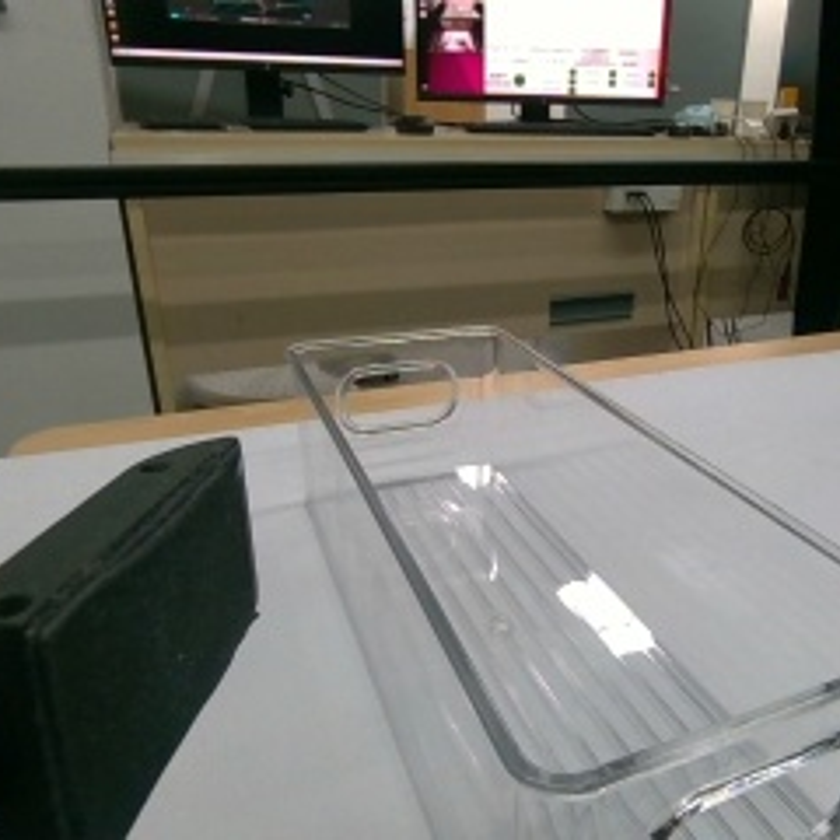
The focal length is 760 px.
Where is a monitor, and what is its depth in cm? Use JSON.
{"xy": [533, 54], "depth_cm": 174.9}
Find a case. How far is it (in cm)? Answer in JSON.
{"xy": [652, 670], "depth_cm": 25.0}
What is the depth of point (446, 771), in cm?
16.8
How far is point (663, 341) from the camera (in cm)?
182.6
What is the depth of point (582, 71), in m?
1.799
